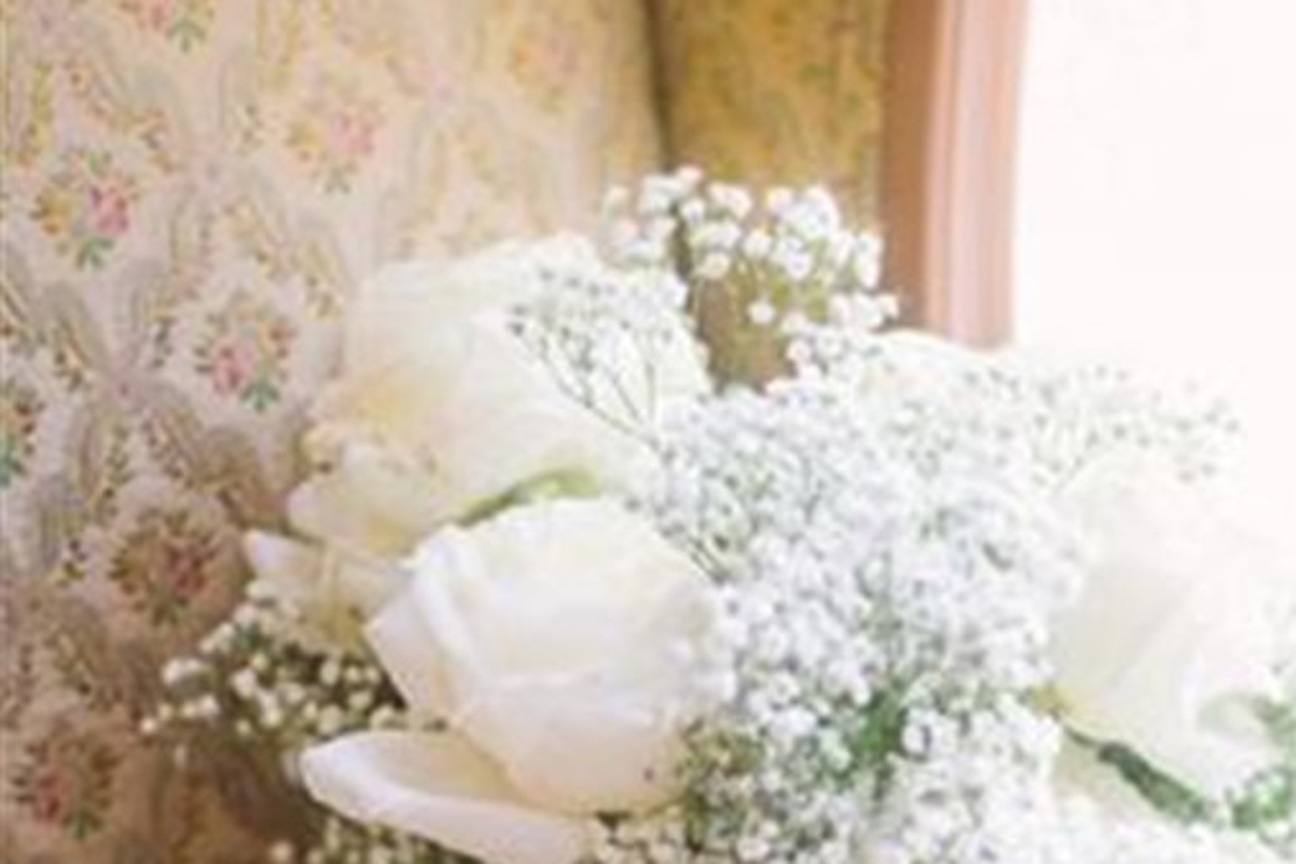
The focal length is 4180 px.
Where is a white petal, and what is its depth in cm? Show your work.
Pixel: (440, 798)
Opposite edges: (308, 750), (581, 852)
Apparent span = √((581 - 308)² + (852 - 750)²) = 291 px
True span ≈ 5.4 cm
Depth = focal length · true span / apparent span = 4180 · 5.4 / 291 = 77.6 cm
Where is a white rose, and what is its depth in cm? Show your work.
Pixel: (453, 423)
Opposite edges: (254, 566), (678, 325)
Apparent span = √((678 - 254)² + (566 - 325)²) = 488 px
True span ≈ 9.5 cm
Depth = focal length · true span / apparent span = 4180 · 9.5 / 488 = 81.4 cm
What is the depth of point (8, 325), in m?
0.844
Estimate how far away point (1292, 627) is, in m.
0.851
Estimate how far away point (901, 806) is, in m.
0.758
